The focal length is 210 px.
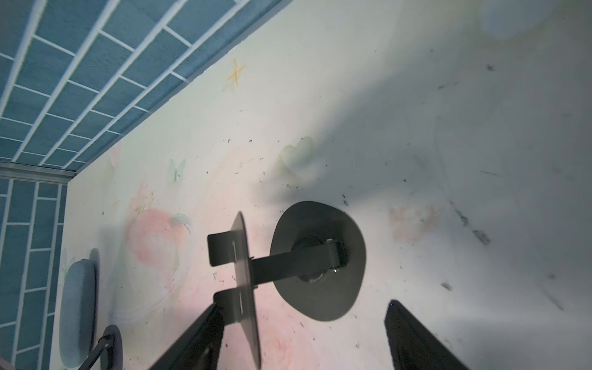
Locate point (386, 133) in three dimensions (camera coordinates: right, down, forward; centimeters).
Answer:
(6.1, -3.9, 14.8)

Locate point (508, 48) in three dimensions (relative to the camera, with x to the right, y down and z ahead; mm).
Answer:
(118, -78, 119)

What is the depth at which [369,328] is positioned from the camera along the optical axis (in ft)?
0.460

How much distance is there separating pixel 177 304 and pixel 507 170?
0.327 metres

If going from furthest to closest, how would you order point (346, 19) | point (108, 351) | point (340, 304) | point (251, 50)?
point (108, 351)
point (251, 50)
point (346, 19)
point (340, 304)

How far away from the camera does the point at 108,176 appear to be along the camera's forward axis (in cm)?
41.3

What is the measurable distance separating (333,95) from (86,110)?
0.466 m

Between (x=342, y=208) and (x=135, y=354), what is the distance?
1.166ft

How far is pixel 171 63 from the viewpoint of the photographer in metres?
0.306

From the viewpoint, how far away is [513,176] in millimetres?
112

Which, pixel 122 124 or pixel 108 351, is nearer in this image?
pixel 108 351

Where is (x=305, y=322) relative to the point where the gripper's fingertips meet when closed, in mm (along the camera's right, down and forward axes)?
(5, 45, 70)

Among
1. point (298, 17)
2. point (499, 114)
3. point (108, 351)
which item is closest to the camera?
point (499, 114)

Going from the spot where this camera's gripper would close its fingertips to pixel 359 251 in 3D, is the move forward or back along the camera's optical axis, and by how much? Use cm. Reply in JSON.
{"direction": "forward", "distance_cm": 5.4}

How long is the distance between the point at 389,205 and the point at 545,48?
0.111m

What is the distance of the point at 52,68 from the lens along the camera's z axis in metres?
0.290

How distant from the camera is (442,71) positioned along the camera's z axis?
0.442 feet

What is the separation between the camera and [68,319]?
0.349 m

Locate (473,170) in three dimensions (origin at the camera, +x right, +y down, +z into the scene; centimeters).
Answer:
(10.0, -1.3, 12.1)

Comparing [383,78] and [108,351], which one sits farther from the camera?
[108,351]

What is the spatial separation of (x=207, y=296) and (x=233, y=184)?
117 mm

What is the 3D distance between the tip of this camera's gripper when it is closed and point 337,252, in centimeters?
5.9

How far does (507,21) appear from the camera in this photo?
121 millimetres

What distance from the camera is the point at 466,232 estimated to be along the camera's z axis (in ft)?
0.392

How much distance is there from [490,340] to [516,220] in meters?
0.061

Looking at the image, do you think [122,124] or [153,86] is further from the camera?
[122,124]

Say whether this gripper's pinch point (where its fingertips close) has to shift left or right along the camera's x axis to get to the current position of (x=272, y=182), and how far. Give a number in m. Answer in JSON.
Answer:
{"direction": "left", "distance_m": 0.025}
